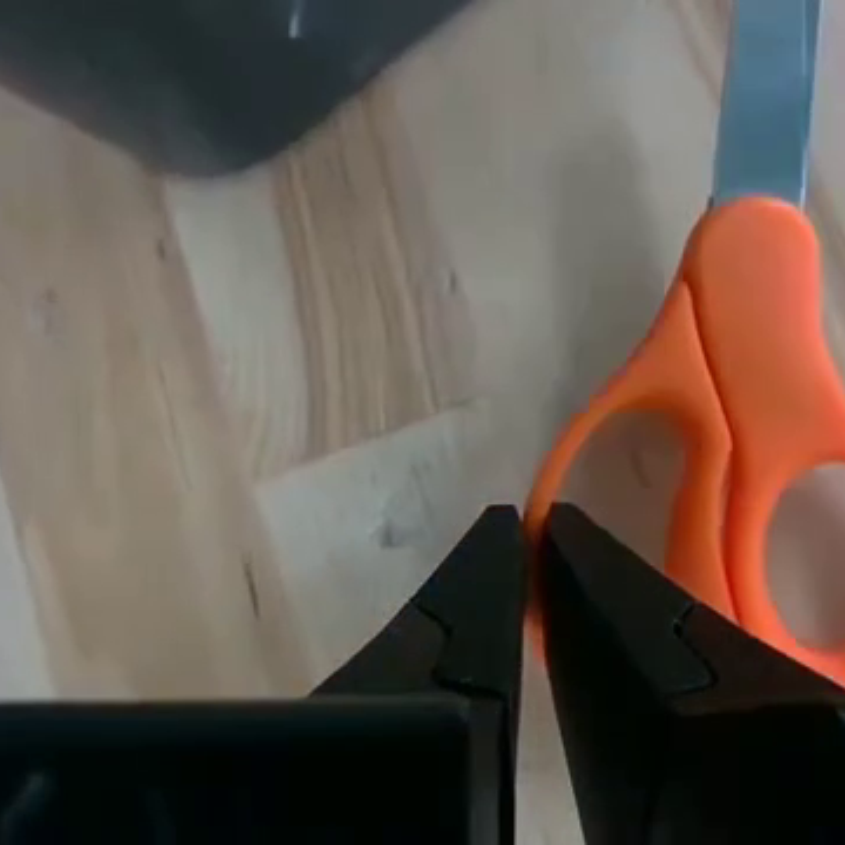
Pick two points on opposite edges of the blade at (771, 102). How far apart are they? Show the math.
True span: about 1.3 cm
Endpoints: (721, 99), (810, 106)
Apparent span = sqrt((810 - 721)^2 + (106 - 99)^2) = 89 px
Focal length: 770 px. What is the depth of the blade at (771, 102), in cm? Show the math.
Distance from the camera = focal length * true span / apparent span = 770 * 1.3 / 89 = 11.2 cm
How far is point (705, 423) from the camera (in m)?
0.118
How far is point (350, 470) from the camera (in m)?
0.130
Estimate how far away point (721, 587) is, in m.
0.117
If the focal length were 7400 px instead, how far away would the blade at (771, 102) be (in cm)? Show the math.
Distance from the camera = focal length * true span / apparent span = 7400 * 1.3 / 89 = 108.1 cm
